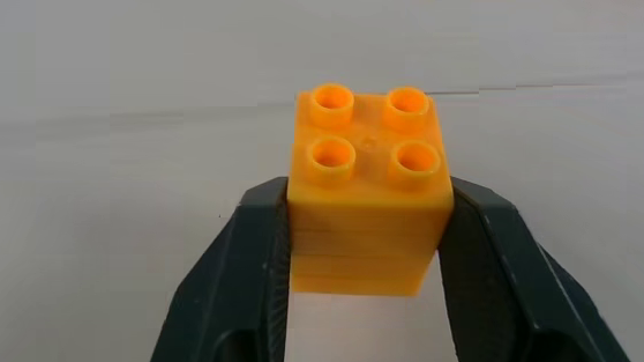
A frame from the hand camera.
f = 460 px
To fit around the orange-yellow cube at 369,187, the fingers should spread 31 millimeters.
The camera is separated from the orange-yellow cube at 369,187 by 86 millimeters.
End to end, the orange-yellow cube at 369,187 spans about 45 millimeters.
